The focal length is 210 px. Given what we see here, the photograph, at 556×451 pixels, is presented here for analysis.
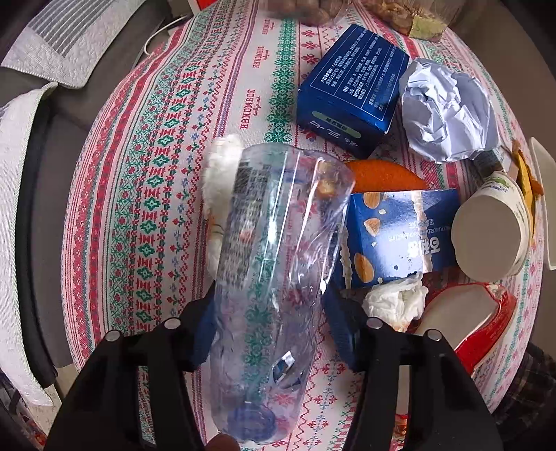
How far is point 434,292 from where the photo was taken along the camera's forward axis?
124mm

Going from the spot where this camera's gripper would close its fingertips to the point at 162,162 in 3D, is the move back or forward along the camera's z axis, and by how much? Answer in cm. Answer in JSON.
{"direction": "forward", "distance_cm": 2.0}

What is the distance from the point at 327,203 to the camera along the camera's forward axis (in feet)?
0.289

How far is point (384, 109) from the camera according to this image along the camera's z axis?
0.324 feet

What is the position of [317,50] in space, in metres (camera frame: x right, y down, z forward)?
(0.043, -0.176, 0.152)

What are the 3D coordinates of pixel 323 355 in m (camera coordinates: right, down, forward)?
(0.034, 0.088, 0.127)

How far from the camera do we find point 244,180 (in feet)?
0.281

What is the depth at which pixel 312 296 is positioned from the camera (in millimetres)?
90

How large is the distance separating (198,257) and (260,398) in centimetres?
9.9

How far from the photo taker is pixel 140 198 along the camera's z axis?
0.486ft

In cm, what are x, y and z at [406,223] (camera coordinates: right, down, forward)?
(8.3, -0.3, 11.5)

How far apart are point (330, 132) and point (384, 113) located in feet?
0.133

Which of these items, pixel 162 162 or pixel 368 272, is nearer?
pixel 368 272

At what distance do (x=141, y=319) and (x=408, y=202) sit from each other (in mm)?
216

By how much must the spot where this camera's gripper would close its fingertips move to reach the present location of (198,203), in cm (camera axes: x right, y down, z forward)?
(-5.3, -5.3, 1.3)

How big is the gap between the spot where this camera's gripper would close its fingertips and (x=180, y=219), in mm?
81

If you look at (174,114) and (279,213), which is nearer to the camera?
(279,213)

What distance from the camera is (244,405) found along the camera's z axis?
7.6cm

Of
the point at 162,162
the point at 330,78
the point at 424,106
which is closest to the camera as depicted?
the point at 424,106

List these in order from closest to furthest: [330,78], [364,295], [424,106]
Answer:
[424,106] < [330,78] < [364,295]

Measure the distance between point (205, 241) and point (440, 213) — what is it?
16.4cm

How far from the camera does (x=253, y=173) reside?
8.4 centimetres

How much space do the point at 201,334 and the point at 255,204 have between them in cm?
5.8

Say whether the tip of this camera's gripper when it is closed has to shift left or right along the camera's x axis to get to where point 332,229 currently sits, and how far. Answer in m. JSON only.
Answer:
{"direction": "right", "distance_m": 0.026}

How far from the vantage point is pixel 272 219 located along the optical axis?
82 millimetres

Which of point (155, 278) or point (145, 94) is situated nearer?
point (155, 278)

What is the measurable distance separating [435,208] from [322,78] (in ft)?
0.367
